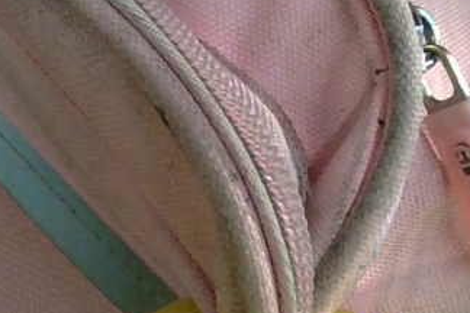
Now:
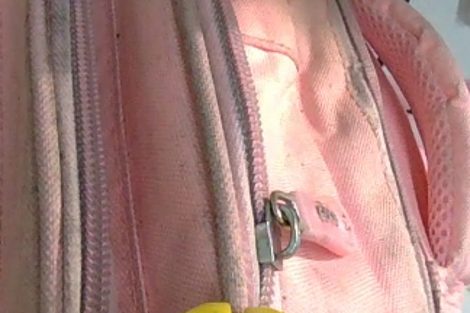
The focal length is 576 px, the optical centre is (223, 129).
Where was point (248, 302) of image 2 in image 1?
moved
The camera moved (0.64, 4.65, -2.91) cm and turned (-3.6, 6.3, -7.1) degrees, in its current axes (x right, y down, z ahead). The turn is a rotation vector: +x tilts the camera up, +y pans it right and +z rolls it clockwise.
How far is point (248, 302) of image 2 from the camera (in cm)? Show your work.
In image 1: it moved, so can't triangulate
Depth: about 9.7 cm
